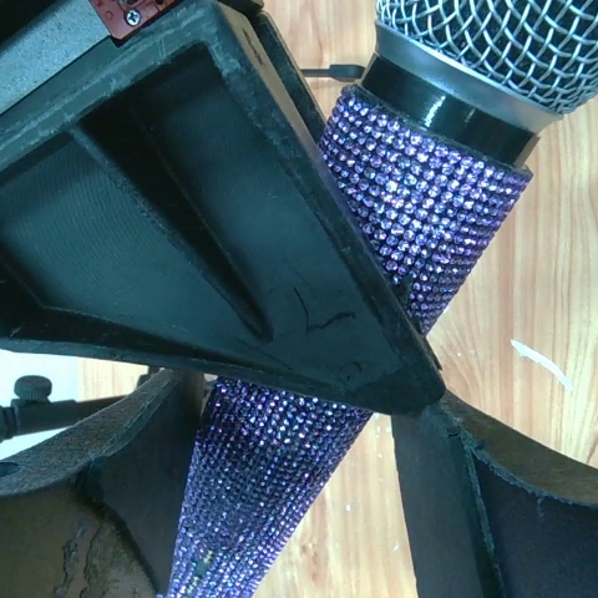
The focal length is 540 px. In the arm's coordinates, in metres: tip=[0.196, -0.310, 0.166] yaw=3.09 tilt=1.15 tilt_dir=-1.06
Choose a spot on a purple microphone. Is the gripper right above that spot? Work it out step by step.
Purple microphone: pixel (482, 67)
Going straight down, the gripper lands at: (549, 343)
Error right in the image ~ 0.067 m (as if seen from straight overhead; perspective puts the point's pixel left of the landing spot)
Error up in the image ~ 0.057 m
Image right, in the arm's axes = (cos(yaw), sin(yaw)) = (cos(3.09), sin(3.09)) = (-0.999, 0.052)
Image up, in the arm's axes = (-sin(yaw), cos(yaw)) = (-0.052, -0.999)
Move = error right * image right + error up * image up = 0.067 * (-0.999, 0.052) + 0.057 * (-0.052, -0.999) = (-0.070, -0.053) m
New position = tip + move = (0.196, -0.310) + (-0.070, -0.053) = (0.126, -0.363) m
Length of the move = sqrt((-0.070)**2 + (-0.053)**2) = 0.088 m
Lined up (within 0.02 m)? 0.088 >= 0.02, so no
